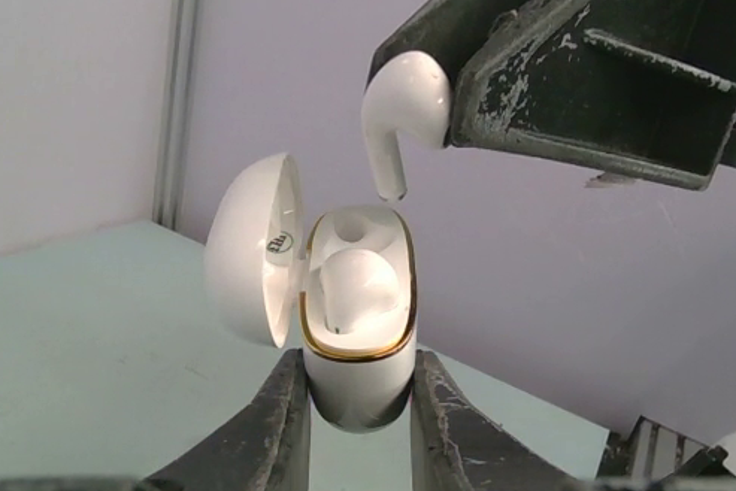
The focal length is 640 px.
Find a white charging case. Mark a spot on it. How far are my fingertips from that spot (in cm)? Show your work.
Where the fingertips would meet: at (367, 364), depth ≈ 14.9 cm
White charging case: at (344, 275), depth ≈ 12.0 cm
Forward = object depth - fingertip depth = 12.0 - 14.9 = -2.9 cm
Right of the fingertips ≈ -0.4 cm
Down from the fingertips ≈ -2.0 cm
Straight-line distance = √(forward² + right² + down²) = √((-2.9)² + (-0.4)² + (-2.0)²) = 3.5 cm
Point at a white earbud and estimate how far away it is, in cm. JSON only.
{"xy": [406, 103], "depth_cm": 11.6}
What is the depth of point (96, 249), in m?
0.825
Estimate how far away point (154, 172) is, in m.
0.937
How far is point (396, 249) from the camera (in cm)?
13.1
